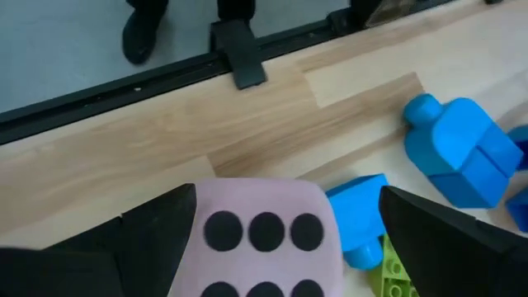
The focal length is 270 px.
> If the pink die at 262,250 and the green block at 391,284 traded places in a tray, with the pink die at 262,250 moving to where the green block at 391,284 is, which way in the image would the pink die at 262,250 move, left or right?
right
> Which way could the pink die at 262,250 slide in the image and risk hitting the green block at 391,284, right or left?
right
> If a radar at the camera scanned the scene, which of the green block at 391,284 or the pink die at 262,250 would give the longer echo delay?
the green block
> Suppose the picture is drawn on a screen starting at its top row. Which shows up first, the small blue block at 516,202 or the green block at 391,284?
the small blue block
